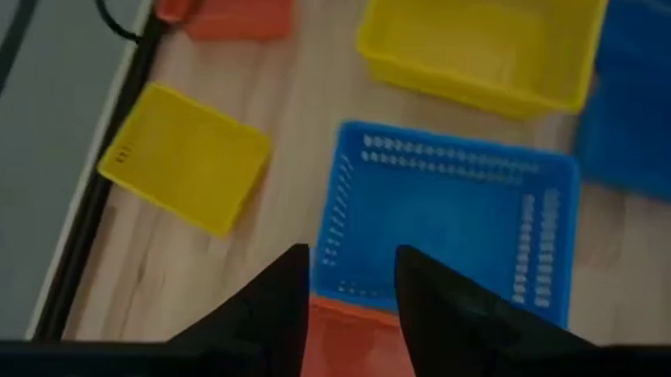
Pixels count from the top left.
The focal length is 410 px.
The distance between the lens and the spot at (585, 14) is 299 millimetres.
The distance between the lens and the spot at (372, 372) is 291 millimetres.
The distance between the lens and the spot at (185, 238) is 451 millimetres.
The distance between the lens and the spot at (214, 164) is 460 millimetres.
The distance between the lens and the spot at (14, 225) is 1297 millimetres.
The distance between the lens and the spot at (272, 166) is 468 millimetres.
